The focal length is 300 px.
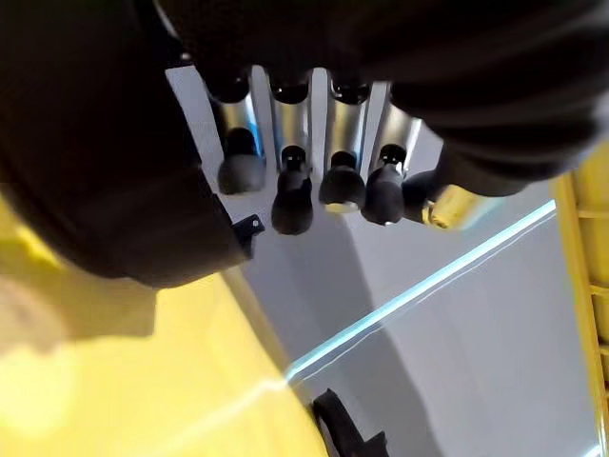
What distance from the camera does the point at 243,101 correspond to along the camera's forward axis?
0.363 feet

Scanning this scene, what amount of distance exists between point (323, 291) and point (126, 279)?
2.265ft

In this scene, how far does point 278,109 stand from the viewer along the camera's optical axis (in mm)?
115

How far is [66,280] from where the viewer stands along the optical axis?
0.271 feet

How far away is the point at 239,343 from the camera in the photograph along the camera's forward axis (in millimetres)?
217

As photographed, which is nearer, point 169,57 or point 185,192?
point 185,192

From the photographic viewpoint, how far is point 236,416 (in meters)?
0.15

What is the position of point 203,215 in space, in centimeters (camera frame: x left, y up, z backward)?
(3.3, 0.9, -9.0)

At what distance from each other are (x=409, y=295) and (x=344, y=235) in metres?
0.26

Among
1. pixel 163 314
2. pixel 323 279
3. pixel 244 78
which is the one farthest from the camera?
pixel 323 279

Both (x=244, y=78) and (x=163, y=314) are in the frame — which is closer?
(x=244, y=78)

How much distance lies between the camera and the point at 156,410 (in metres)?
0.09

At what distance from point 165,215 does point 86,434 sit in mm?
55

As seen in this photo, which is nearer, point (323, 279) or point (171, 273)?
point (171, 273)

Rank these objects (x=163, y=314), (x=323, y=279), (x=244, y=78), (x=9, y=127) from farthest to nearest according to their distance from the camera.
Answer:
(x=323, y=279) → (x=163, y=314) → (x=244, y=78) → (x=9, y=127)

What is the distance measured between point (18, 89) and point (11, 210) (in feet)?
0.10

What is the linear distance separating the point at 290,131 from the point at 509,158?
8.1cm

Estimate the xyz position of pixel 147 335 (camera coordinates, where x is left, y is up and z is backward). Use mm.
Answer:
(58, -32, -106)

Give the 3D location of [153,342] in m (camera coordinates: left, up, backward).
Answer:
(0.057, -0.035, -0.108)

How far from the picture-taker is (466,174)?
78 millimetres

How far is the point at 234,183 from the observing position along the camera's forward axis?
11.9 centimetres

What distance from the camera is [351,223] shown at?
30.27 inches

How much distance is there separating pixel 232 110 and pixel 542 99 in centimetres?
9.7
